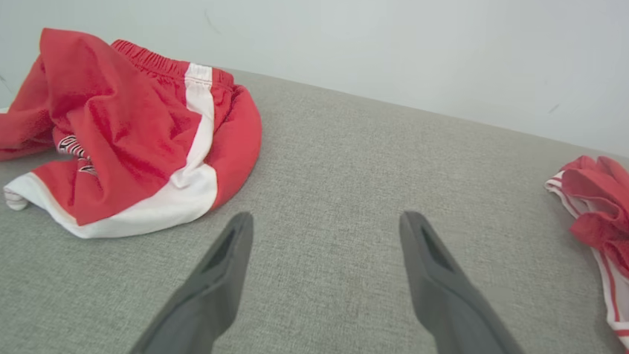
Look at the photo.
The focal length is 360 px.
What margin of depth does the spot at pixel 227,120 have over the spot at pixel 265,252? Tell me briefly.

Just about 3.6 inches.

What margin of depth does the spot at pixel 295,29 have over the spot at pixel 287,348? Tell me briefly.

Just about 17.1 inches.

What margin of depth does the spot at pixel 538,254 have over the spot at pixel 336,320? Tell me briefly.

Just about 2.0 inches.

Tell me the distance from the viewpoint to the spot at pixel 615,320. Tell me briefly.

7.4 inches.

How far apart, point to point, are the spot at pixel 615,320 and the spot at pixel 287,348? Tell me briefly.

Estimated: 7.4 inches.

